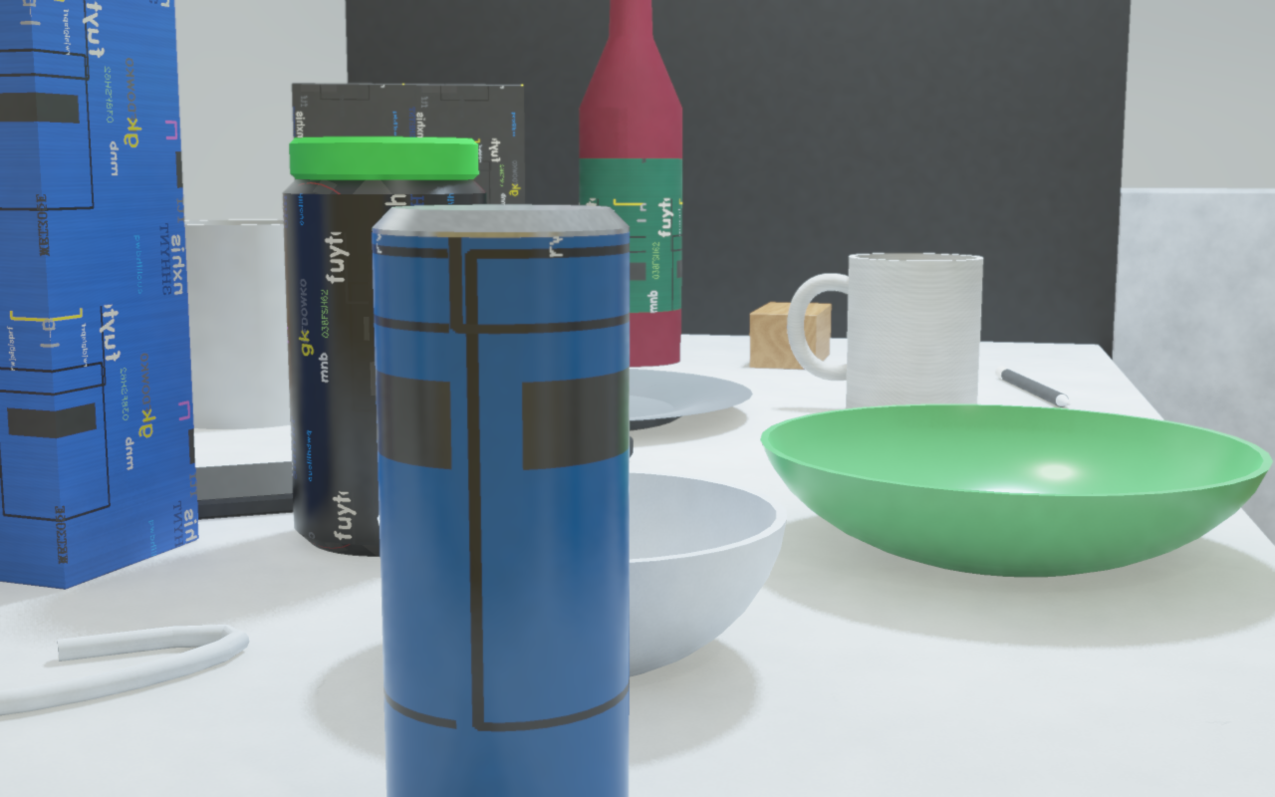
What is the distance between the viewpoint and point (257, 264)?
800mm

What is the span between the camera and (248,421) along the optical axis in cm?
81.0

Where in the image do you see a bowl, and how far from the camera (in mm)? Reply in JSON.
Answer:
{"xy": [1017, 466], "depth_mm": 623}

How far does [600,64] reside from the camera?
1060 millimetres

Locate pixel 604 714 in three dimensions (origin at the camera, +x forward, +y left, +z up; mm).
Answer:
(305, 7, -66)

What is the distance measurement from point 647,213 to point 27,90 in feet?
2.011

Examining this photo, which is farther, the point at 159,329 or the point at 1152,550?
the point at 159,329

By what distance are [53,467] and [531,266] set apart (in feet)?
0.920

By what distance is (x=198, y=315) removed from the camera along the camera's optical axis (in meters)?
0.801

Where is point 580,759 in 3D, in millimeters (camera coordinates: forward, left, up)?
(301, 12, -74)

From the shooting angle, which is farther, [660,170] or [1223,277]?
[1223,277]

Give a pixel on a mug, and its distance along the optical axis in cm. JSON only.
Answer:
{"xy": [901, 329], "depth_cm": 82.8}

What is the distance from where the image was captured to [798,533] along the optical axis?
22.84 inches

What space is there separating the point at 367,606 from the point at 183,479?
118 millimetres

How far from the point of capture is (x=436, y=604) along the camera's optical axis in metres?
0.293

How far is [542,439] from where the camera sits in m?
0.287

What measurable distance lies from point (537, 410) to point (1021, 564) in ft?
0.849

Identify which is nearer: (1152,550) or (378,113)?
(1152,550)

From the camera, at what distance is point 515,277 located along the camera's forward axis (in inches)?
11.04
